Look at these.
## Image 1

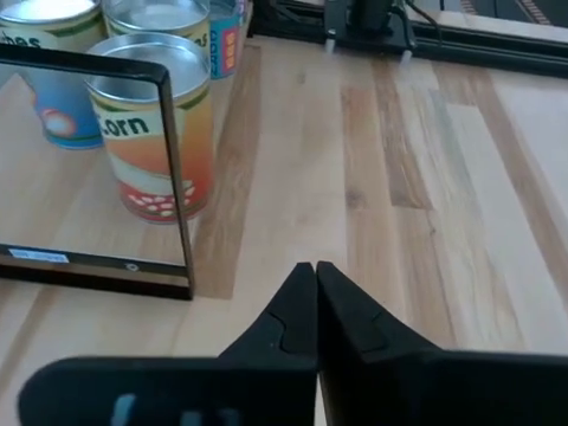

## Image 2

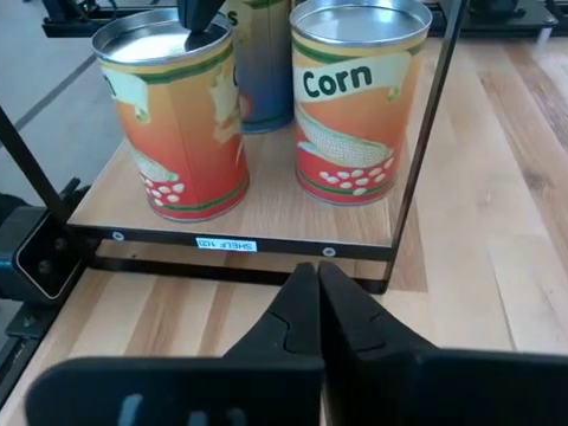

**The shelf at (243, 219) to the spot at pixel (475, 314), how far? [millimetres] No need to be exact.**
150 millimetres

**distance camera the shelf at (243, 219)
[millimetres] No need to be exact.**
230 millimetres

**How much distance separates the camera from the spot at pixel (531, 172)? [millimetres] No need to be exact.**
319 millimetres

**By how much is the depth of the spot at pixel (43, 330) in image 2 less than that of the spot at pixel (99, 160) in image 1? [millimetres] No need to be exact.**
61 millimetres

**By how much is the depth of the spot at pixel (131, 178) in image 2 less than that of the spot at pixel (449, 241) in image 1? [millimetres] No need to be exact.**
80 millimetres

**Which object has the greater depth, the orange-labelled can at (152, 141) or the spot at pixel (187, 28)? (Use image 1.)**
the spot at pixel (187, 28)

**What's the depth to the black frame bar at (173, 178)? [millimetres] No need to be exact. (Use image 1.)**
173 millimetres

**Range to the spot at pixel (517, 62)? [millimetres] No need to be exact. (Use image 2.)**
455 millimetres

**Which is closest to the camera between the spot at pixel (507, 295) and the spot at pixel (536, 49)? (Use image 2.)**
the spot at pixel (507, 295)

